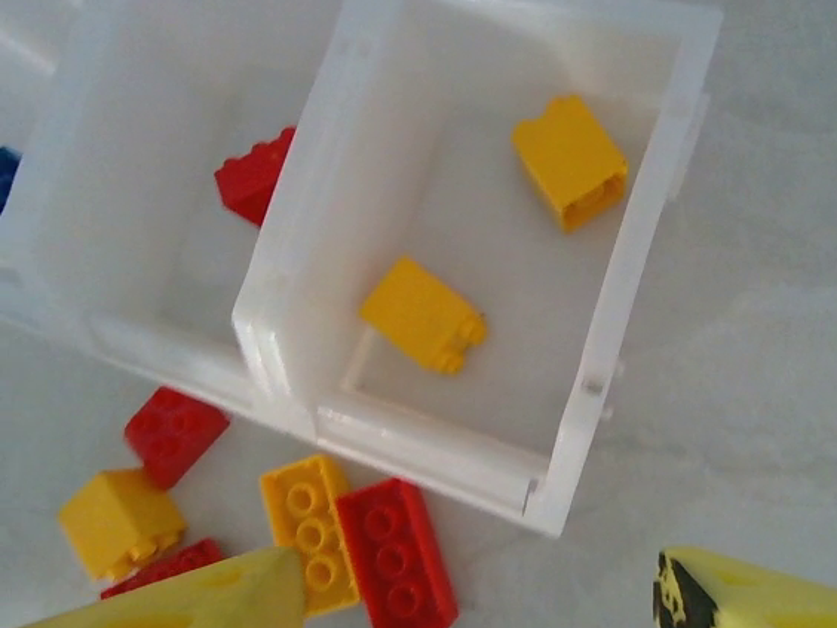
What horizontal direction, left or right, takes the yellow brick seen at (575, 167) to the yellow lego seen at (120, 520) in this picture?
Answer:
Left.
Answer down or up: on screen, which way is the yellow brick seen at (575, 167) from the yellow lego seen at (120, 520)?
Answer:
Up.
